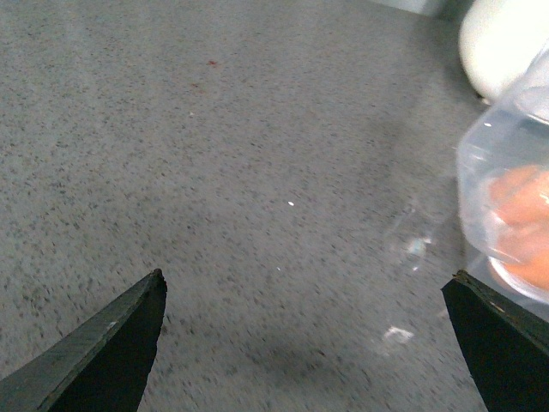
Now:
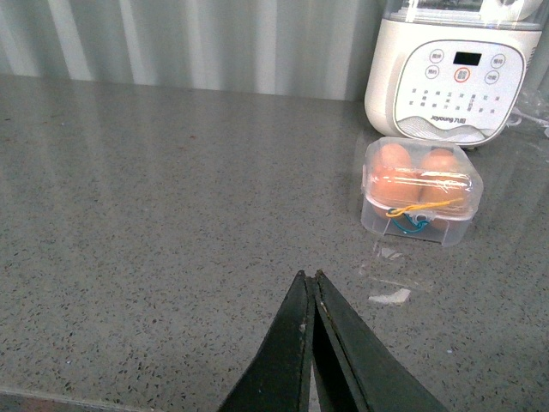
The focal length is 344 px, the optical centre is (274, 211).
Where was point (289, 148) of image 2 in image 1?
[352, 105]
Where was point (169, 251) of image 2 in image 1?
[179, 325]
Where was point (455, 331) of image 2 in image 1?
out of view
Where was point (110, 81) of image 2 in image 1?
out of view
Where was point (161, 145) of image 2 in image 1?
[166, 76]
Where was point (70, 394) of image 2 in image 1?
out of view
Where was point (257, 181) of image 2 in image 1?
[310, 171]
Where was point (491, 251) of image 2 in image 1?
out of view
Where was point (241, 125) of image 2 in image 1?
[281, 48]
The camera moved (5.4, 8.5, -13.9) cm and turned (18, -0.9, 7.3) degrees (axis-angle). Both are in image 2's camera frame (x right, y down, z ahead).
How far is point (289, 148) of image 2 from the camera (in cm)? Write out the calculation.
Match in image 1: (352, 105)
Lens distortion: small
Without the rotation = (352, 105) rotated by (-18, 0.9, -7.3) degrees = (347, 207)
Shift in y = 207 − 148 = 59 px
Pixels from centre = 207 − 211 = -4 px
Depth = (focal length × move down − pixels from centre × move ahead) ÷ shift = (344 × 8.5 − (-4) × (-13.9)) ÷ 59 = (2924 − 55.6) ÷ 59 = 2868.4 ÷ 59 = 48.6 cm
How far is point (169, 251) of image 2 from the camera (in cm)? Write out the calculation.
Match in image 1: (179, 325)
Lens distortion: small
Without the rotation = (179, 325) rotated by (-18, 0.9, -7.3) degrees = (194, 477)
Shift in y = 477 − 251 = 226 px
Pixels from centre = 477 − 211 = 266 px
Depth = (focal length × move down − pixels from centre × move ahead) ÷ shift = (344 × 8.5 − 266 × (-13.9)) ÷ 226 = (2924 − (-3697.4)) ÷ 226 = 6621.4 ÷ 226 = 29.3 cm
